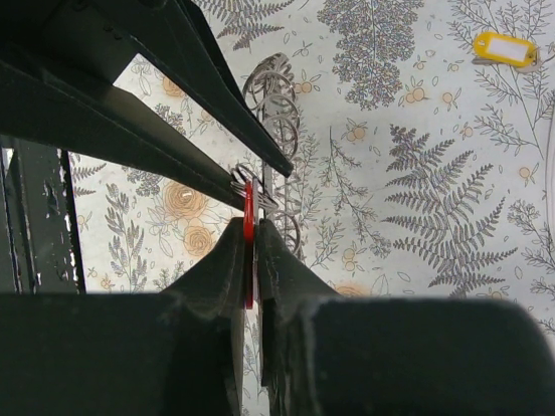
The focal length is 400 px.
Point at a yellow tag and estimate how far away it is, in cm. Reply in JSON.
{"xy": [500, 48], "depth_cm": 32.6}
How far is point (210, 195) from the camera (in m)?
0.137
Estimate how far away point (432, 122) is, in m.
0.334
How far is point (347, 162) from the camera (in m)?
0.342
